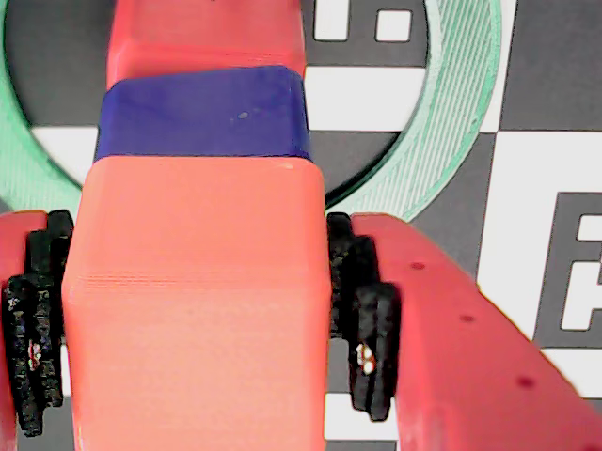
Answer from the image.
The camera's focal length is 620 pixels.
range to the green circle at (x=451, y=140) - 10.8 centimetres
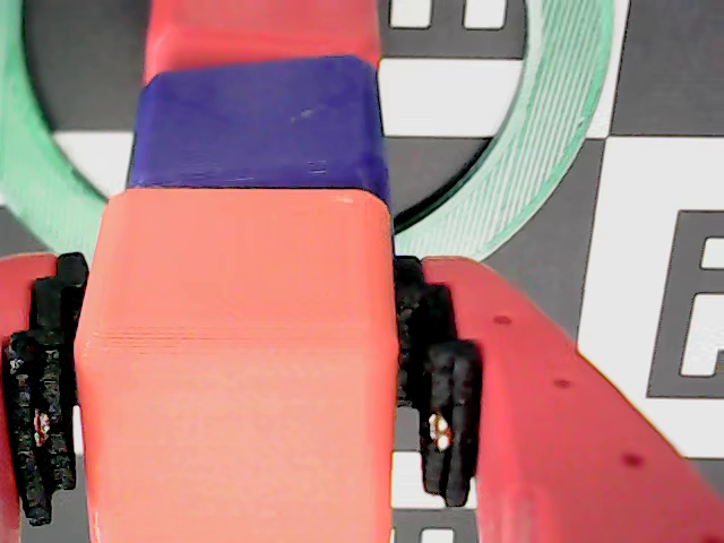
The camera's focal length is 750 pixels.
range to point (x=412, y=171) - 10.8 centimetres
